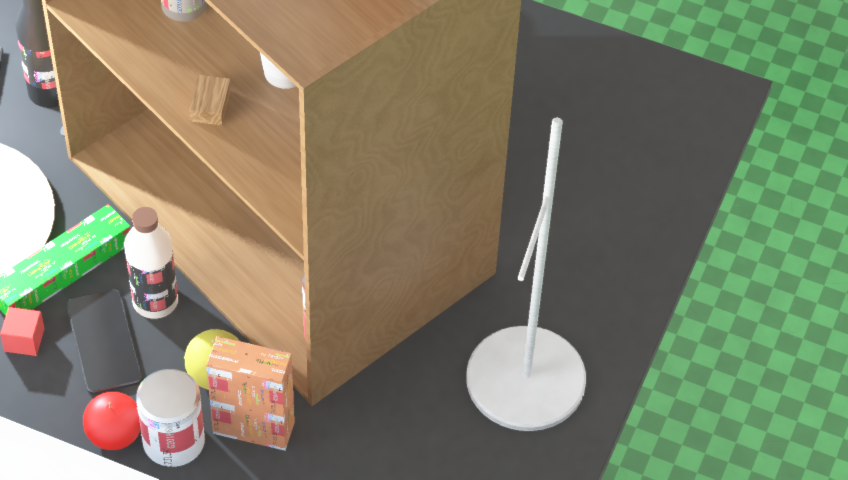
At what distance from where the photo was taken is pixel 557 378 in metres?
2.75

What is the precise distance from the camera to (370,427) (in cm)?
271.9

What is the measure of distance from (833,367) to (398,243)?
1397 mm

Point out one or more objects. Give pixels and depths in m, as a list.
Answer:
- cube [22,331]: 2.737 m
- can [170,417]: 2.593 m

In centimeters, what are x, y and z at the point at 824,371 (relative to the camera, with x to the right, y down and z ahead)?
(67.5, 22.1, 378.1)

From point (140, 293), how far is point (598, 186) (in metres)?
0.62

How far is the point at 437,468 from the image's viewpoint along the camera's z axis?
268.9 cm

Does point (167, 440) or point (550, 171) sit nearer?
point (550, 171)

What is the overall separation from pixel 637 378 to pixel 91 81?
0.79m

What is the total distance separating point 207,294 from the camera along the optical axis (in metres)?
2.82

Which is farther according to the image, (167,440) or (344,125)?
(167,440)

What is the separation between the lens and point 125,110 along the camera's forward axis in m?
2.95

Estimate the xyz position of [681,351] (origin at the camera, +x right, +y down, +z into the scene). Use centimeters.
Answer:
(43.5, 18.9, 379.6)

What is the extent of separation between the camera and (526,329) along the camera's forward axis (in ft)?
9.15

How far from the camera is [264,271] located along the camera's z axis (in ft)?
9.31

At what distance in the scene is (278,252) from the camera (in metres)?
2.86

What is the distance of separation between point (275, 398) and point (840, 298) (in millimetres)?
1549

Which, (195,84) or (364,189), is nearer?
(364,189)
